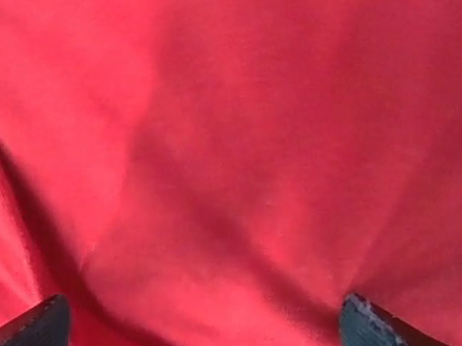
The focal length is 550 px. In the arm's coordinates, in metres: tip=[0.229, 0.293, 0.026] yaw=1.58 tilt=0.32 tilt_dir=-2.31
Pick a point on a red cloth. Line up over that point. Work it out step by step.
Red cloth: pixel (232, 112)
Where the gripper would land: (211, 297)
Gap right in the picture ~ 0.005 m
Gap up in the picture ~ 0.055 m
Picture right, in the arm's axes = (cos(yaw), sin(yaw)) = (cos(1.58), sin(1.58)) = (-0.009, 1.000)
Picture up, in the arm's axes = (-sin(yaw), cos(yaw)) = (-1.000, -0.009)
Move = gap right * picture right + gap up * picture up = 0.005 * (-0.009, 1.000) + 0.055 * (-1.000, -0.009) = (-0.055, 0.005) m
Target = tip + move = (0.229, 0.293) + (-0.055, 0.005) = (0.174, 0.298) m
Distance to move = sqrt((-0.055)**2 + 0.005**2) = 0.055 m
Lined up to begin with (within 0.02 m)? 0.055 >= 0.02, so no
